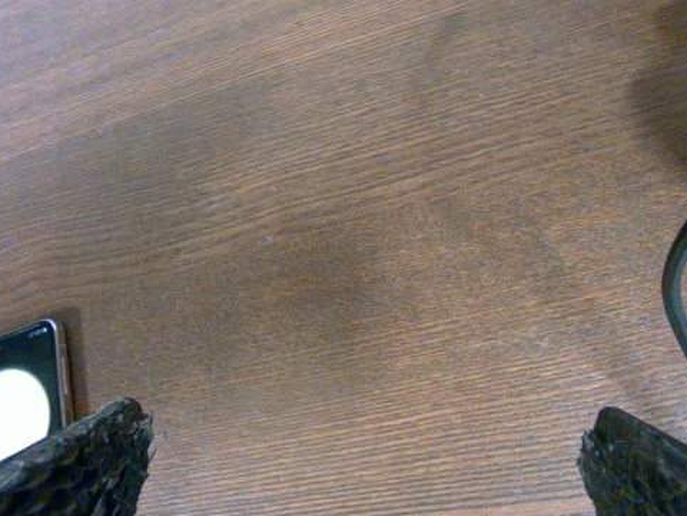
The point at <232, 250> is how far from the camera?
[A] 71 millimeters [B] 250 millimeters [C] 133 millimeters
[B]
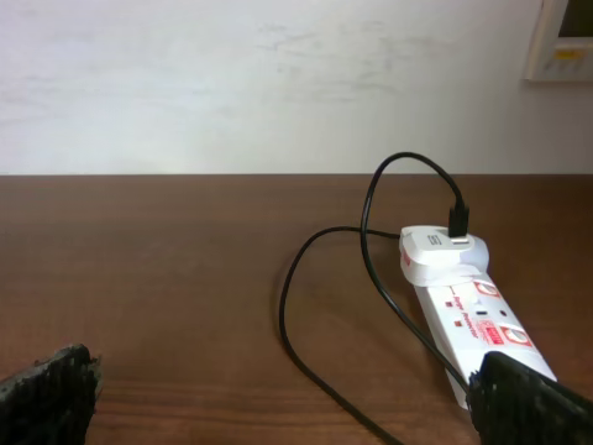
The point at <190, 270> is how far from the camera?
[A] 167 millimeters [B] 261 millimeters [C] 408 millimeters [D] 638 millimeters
[C]
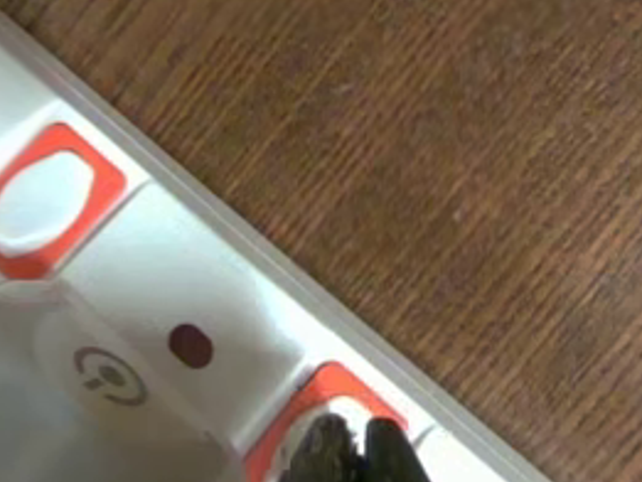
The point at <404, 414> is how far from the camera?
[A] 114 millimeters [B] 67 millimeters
[A]
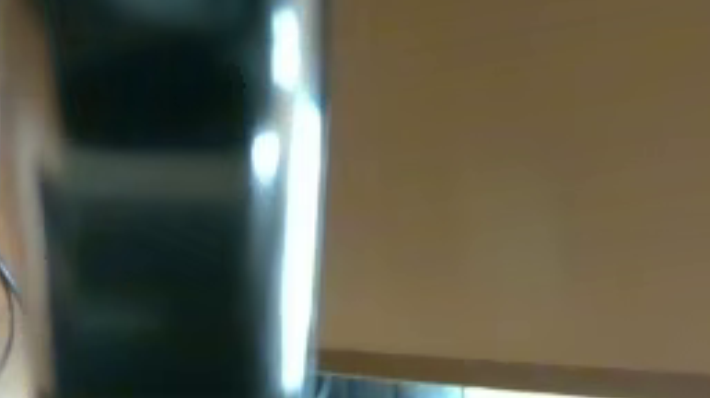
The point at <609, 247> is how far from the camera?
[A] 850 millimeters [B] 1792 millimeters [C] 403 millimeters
[A]
